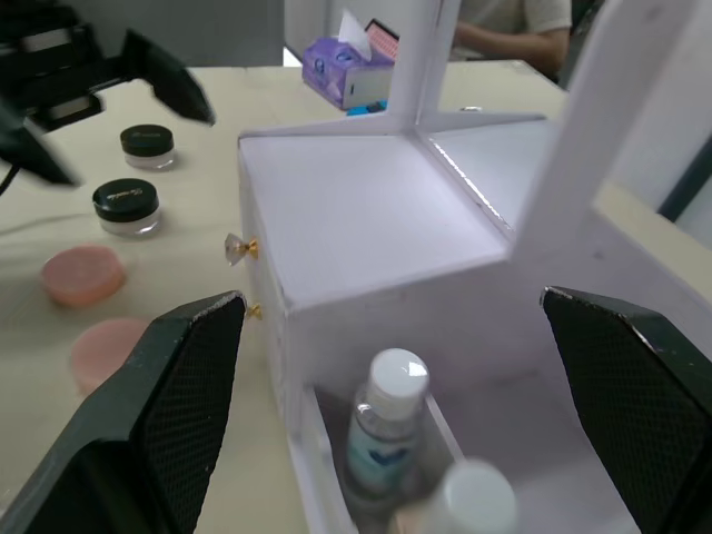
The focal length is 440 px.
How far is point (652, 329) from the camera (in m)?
0.07
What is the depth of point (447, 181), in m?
0.28
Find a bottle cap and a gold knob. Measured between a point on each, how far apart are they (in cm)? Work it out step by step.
Bottle cap: pixel (398, 377), depth ≈ 17.5 cm
Gold knob: pixel (238, 247), depth ≈ 25.6 cm
Difference across the image ≈ 10.2 cm
Depth difference = 25.6 - 17.5 = 8.1 cm
Distance = √(difference across the image² + depth difference²) = √(10.2² + 8.1²) = 13.0 cm
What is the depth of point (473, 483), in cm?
14.3
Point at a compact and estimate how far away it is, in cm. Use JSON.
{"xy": [127, 200], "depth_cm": 38.3}
